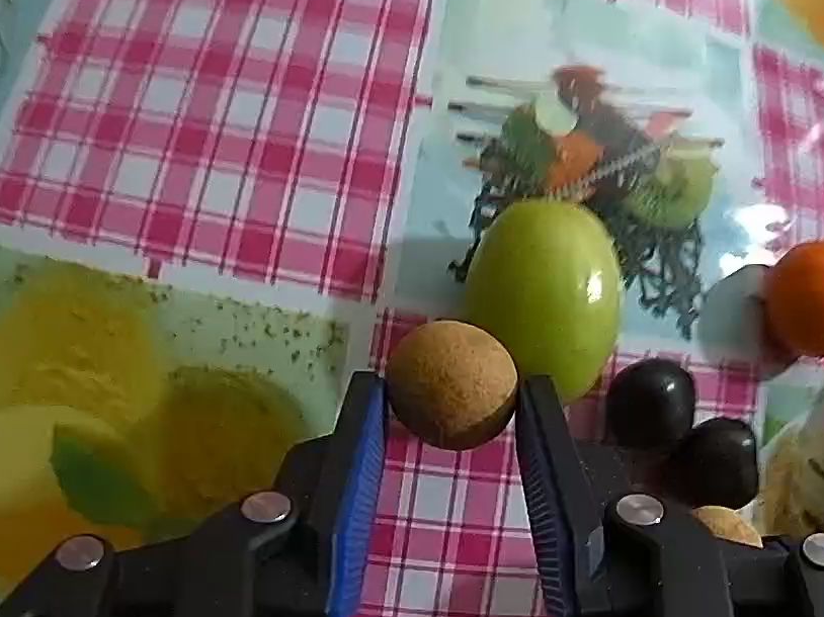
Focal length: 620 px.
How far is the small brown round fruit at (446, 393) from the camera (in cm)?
12.1
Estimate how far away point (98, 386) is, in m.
0.143
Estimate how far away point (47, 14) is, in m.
0.166
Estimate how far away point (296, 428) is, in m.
0.150
